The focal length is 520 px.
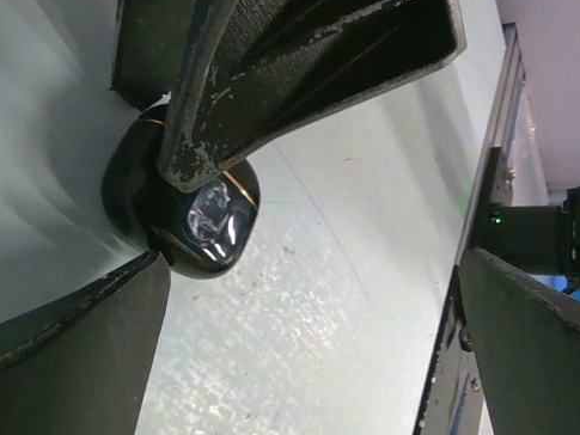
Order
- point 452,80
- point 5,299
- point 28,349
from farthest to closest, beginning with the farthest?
point 452,80
point 5,299
point 28,349

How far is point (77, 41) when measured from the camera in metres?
0.146

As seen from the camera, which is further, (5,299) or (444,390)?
(444,390)

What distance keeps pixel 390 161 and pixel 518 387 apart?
22.4cm

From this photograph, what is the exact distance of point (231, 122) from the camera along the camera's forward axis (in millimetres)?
124

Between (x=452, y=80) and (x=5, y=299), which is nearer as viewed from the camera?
(x=5, y=299)

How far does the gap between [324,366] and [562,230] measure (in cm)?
27.1

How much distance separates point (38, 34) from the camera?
0.449 ft

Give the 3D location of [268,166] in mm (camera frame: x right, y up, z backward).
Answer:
(-9, 22, -217)

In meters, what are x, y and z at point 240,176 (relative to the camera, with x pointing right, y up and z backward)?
(-0.015, 0.013, -0.156)

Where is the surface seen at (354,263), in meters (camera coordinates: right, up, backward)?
(0.035, -0.024, -0.275)

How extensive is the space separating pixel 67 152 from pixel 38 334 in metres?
0.068

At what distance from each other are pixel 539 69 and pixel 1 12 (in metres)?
0.673

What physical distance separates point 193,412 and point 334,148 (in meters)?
0.141

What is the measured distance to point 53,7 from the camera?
14.0 centimetres

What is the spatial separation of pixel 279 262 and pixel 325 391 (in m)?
0.074

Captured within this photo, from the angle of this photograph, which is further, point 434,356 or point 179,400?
point 434,356

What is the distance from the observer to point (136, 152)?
140 mm

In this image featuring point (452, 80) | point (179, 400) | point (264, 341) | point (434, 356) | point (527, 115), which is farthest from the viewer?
point (527, 115)

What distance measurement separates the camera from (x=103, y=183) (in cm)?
14.7

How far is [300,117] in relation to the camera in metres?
0.129

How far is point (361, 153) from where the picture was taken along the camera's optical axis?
28.5cm

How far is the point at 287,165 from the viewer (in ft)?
0.747
